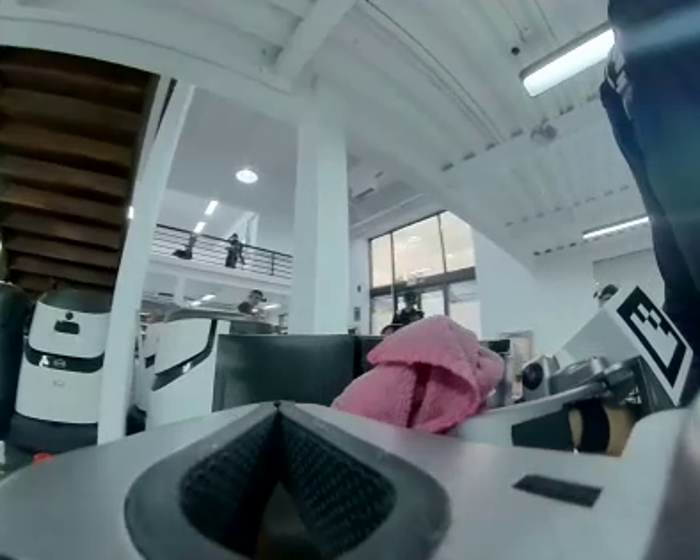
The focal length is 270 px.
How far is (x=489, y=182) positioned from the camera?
289.4cm

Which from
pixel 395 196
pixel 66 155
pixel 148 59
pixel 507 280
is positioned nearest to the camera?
pixel 148 59

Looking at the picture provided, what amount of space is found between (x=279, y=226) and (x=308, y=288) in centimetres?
653.3

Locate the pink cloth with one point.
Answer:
[423, 372]

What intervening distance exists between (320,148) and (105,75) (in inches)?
59.05

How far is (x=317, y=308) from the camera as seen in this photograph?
1.261 meters

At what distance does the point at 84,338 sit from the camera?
1.093m

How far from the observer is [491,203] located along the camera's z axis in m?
3.335

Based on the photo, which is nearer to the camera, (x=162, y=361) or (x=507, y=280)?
(x=162, y=361)

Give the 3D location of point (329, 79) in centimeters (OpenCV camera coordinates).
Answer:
(-6.8, -137.3, 160.2)

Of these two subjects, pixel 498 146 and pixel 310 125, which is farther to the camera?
pixel 498 146

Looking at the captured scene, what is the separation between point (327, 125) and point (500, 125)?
153.2 centimetres

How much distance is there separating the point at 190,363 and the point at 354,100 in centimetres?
207.0

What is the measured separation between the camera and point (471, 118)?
199.9cm

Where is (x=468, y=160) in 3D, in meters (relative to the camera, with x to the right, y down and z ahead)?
(1.175, -1.112, 2.493)

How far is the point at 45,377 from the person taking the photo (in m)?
0.874

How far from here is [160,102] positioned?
1365mm

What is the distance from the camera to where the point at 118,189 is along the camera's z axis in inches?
58.89
